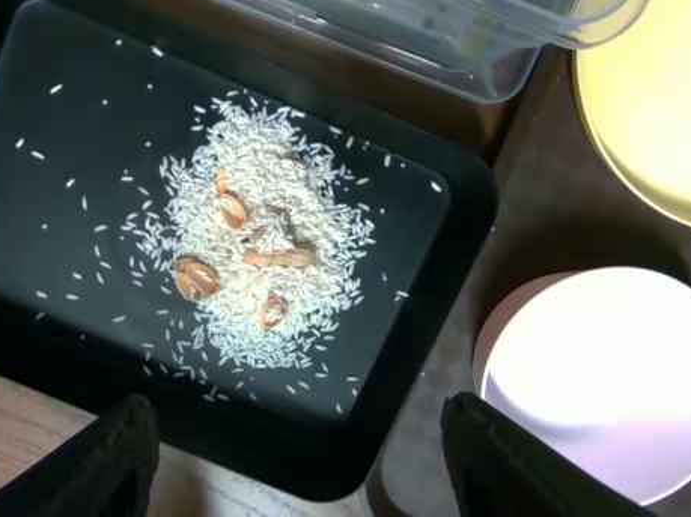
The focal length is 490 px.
Prompt: how much the gripper must go left-right, up-down and front-back for touching the yellow plate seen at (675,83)? Reply in plain English.
Response: Roughly 198 millimeters right, 38 millimeters up and 194 millimeters forward.

